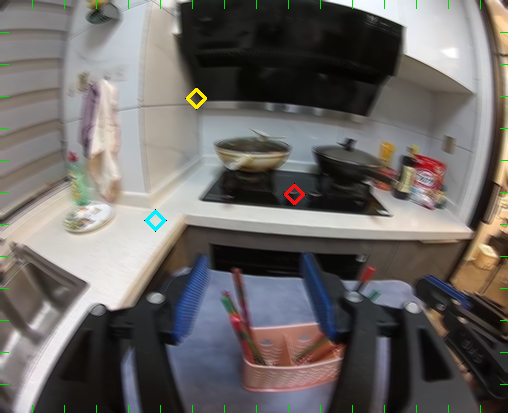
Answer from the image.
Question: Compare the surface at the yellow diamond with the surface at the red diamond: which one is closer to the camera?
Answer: The surface at the red diamond.

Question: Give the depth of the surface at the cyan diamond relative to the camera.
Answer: 0.629m.

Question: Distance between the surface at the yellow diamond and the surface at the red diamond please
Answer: 0.735m.

